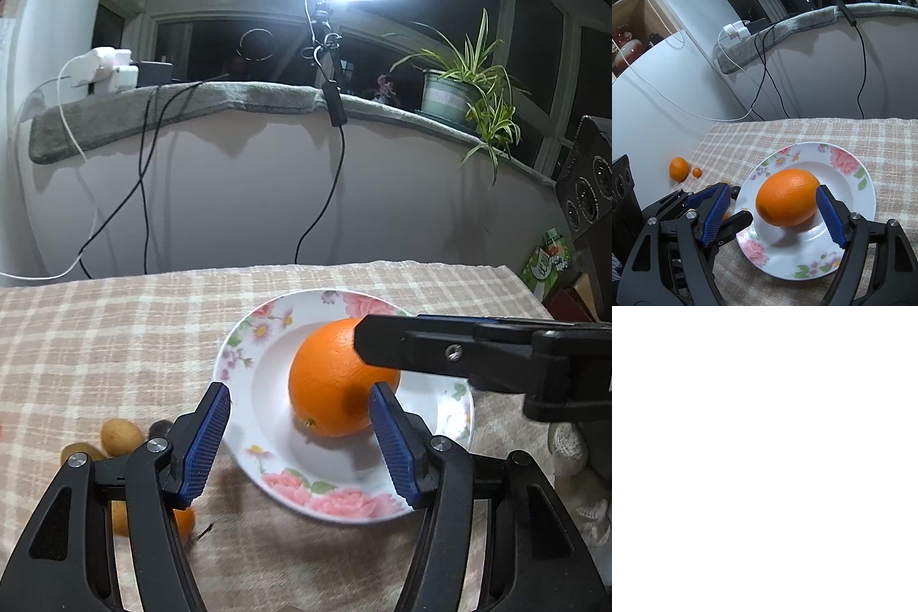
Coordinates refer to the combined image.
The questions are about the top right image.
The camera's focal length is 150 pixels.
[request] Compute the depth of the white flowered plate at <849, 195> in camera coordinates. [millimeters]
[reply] About 142 millimeters.
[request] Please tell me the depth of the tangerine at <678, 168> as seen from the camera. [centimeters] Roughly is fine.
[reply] About 37 centimeters.
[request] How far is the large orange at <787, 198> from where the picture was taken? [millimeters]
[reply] About 132 millimeters.
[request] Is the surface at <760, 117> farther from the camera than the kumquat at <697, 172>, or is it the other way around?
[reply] The surface at <760, 117>.
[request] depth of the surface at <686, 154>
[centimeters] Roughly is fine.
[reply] About 45 centimeters.
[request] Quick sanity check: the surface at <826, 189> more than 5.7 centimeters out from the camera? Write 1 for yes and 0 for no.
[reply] 1
